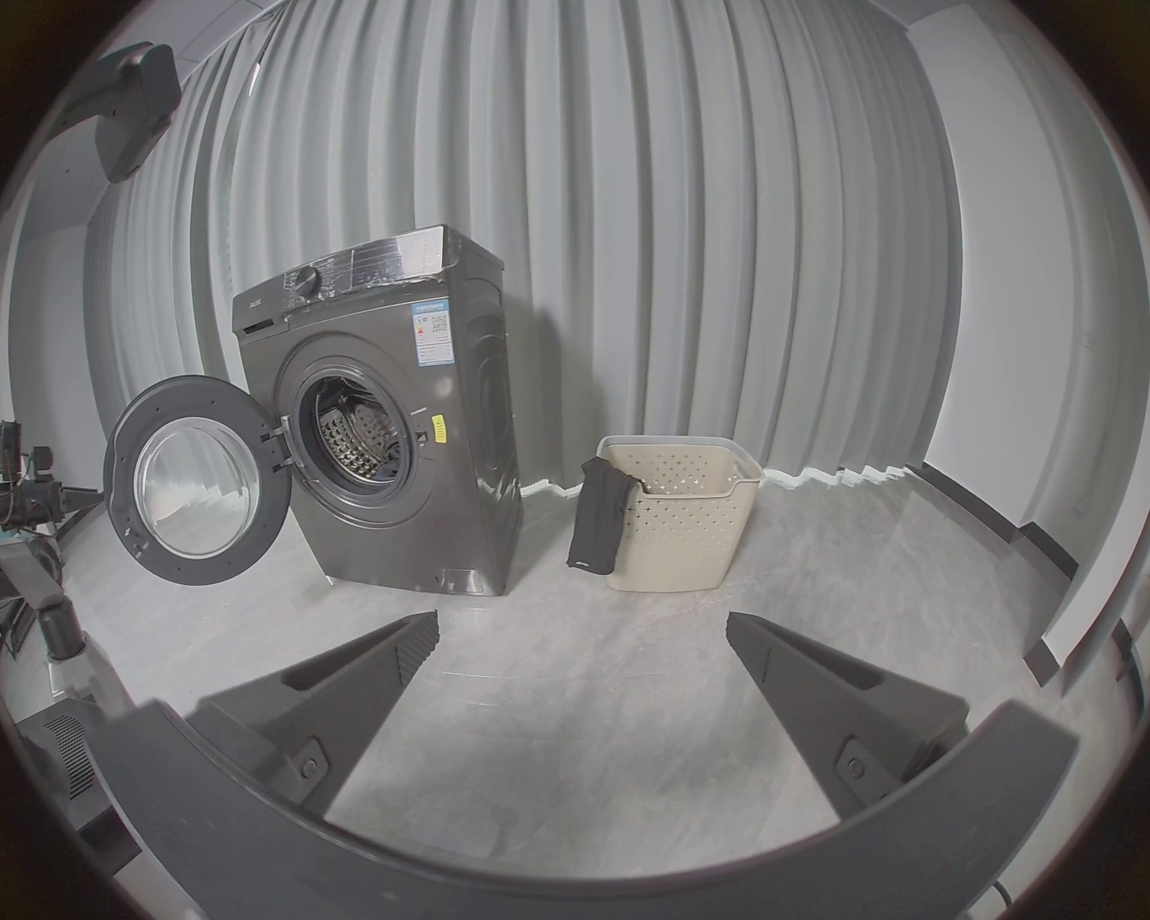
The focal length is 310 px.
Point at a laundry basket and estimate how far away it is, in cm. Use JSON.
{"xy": [684, 525], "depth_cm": 68.0}
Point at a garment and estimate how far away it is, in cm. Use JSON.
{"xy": [608, 487], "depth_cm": 63.4}
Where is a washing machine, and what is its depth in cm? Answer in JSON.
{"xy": [373, 413], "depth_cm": 88.9}
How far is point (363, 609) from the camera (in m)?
0.710
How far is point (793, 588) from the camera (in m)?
0.743
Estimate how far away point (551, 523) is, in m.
1.092
